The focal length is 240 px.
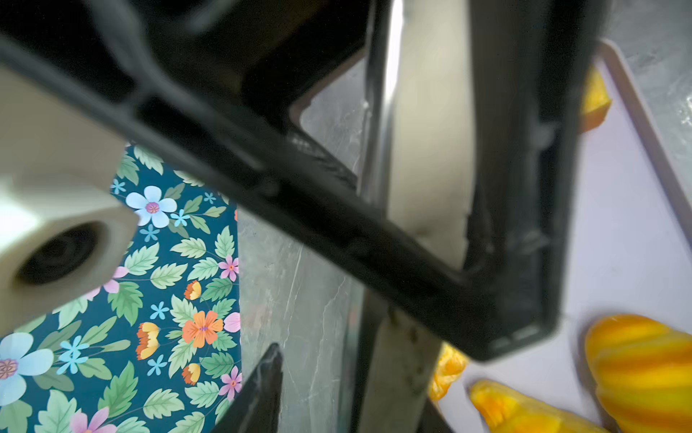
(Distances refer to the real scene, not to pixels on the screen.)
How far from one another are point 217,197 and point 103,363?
36.8cm

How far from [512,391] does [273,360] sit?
24.4cm

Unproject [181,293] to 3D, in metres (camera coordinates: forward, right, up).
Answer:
(0.525, -0.328, -0.151)

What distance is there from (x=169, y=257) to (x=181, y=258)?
0.024m

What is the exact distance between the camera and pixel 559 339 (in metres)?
0.204

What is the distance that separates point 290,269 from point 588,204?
40.5cm

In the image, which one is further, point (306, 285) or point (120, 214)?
point (306, 285)

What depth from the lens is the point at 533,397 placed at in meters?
0.211

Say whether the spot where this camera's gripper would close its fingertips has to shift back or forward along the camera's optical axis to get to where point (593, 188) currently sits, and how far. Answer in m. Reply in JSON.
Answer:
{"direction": "forward", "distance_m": 0.104}

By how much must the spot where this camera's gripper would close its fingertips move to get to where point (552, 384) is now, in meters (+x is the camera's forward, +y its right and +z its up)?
(0.111, 0.188, -0.081)

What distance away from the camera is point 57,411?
1.223ft

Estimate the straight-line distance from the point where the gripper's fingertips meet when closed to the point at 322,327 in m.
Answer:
0.319

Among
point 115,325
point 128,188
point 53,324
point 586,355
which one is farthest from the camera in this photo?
point 128,188

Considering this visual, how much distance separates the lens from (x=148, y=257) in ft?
1.638

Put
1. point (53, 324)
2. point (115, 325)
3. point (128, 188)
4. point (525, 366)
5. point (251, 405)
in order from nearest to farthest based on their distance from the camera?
1. point (251, 405)
2. point (525, 366)
3. point (53, 324)
4. point (115, 325)
5. point (128, 188)

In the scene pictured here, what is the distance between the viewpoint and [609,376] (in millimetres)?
163

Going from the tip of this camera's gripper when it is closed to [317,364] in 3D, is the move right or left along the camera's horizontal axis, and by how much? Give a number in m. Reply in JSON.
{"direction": "left", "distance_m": 0.023}

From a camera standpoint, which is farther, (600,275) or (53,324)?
(53,324)

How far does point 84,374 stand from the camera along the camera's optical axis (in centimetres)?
40.1

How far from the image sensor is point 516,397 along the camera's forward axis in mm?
208

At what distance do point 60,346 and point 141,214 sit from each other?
9.35 inches

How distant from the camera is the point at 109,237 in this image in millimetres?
72

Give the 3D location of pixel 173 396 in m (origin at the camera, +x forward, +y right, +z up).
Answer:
(0.477, -0.312, -0.328)

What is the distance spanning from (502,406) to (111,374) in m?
0.586

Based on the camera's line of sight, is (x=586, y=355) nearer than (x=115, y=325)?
Yes

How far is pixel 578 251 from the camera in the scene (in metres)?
0.201

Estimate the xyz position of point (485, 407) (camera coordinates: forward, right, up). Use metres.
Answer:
(0.215, 0.137, -0.157)
